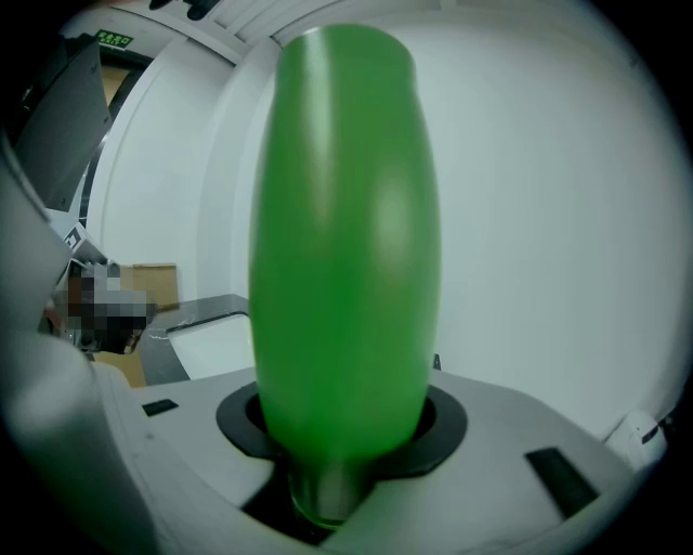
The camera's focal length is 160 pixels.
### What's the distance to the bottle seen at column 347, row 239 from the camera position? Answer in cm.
3.9 cm.

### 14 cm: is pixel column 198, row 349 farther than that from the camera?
Yes.

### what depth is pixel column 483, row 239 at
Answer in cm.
34.5 cm.

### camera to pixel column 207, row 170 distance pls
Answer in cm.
59.0 cm.

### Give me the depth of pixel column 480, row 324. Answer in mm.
358 mm.

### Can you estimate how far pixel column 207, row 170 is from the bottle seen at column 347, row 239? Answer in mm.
1021 mm.

